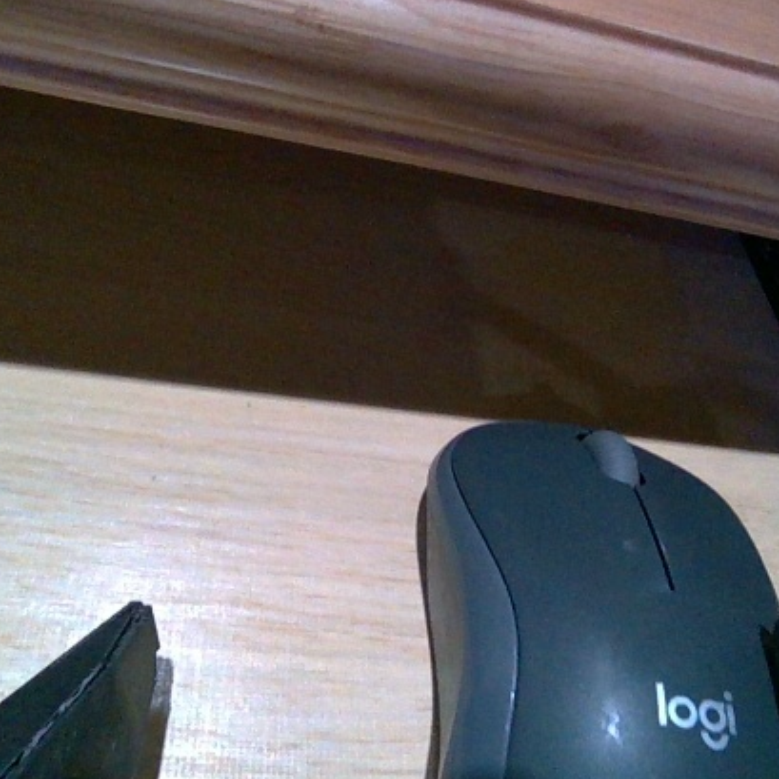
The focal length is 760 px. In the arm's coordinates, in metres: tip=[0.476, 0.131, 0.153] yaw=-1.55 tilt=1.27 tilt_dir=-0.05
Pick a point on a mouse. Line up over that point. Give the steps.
Mouse: at (618, 663)
Where the gripper would land: (432, 675)
Gap right in the image ≈ 0.020 m
Gap up in the image ≈ -0.004 m
Image right, in the arm's axes = (cos(yaw), sin(yaw)) = (cos(-1.55), sin(-1.55)) = (0.021, -1.000)
Image up, in the arm's axes = (-sin(yaw), cos(yaw)) = (1.000, 0.021)
Move = gap right * image right + gap up * image up = 0.020 * (0.021, -1.000) + (-0.004) * (1.000, 0.021) = (-0.004, -0.020) m
Goal = tip + move = (0.476, 0.131) + (-0.004, -0.020) = (0.472, 0.111) m
Distance to move = sqrt((-0.004)^2 + (-0.020)^2) = 0.02040 m
Already lined up (within 0.02 m)? 0.02040 >= 0.02, so no
